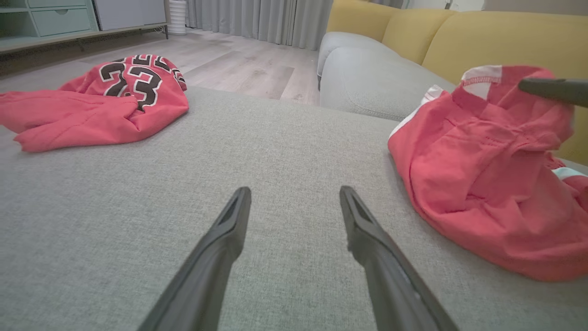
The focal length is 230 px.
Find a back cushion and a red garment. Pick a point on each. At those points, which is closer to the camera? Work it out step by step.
Back cushion: pixel (415, 23), depth ≈ 163.0 cm
Red garment: pixel (468, 145), depth ≈ 18.8 cm
Compare the depths: 18.8 < 163.0
Answer: red garment
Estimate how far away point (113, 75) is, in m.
0.294
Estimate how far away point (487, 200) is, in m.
0.178
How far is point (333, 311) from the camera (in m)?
0.140
